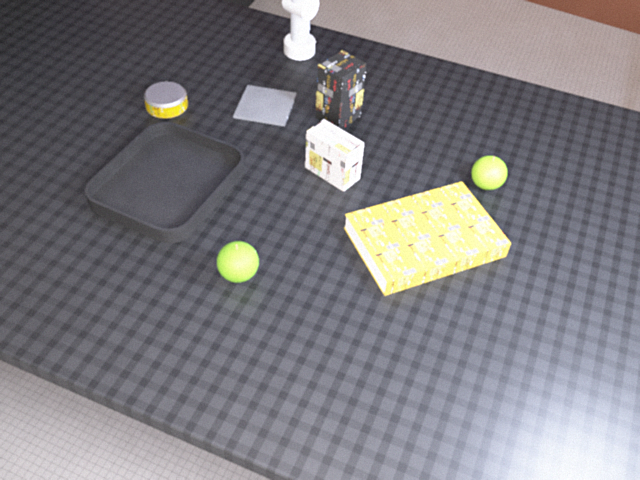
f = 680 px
Input: Does the camera see the can at pixel 165,100 from a shorter distance than the book at pixel 425,237?
(a) No
(b) Yes
Output: (a) No
Input: Judging by depth only, is pixel 146,90 nearer to the viewer than pixel 481,239?
(a) Yes
(b) No
Output: (b) No
Input: distance the box at pixel 333,155 and the tray at pixel 166,181
(a) 12.3 inches
(b) 22.0 inches
(c) 6.9 inches
(d) 3.9 inches
Output: (a) 12.3 inches
Input: Please tell me whether pixel 109,199 or pixel 332,426 is farther from the camera.
(a) pixel 332,426
(b) pixel 109,199
Output: (b) pixel 109,199
Input: Depth reading at pixel 72,345?
(a) 75.7 inches
(b) 21.5 inches
(c) 141.9 inches
(d) 40.3 inches
Output: (d) 40.3 inches
Input: Quick check: how far is the book at pixel 425,237 from the can at pixel 165,100?
(a) 23.7 inches
(b) 11.9 inches
Output: (a) 23.7 inches
